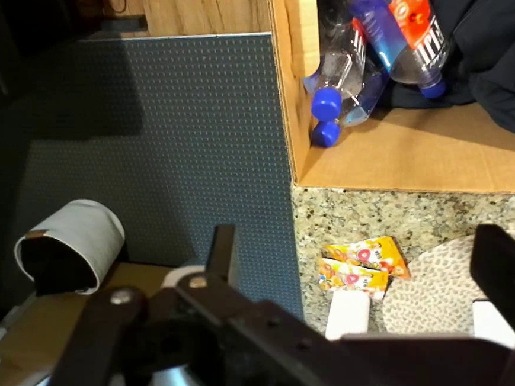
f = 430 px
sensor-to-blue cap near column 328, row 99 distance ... 43.9 centimetres
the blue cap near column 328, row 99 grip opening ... 3.0 centimetres
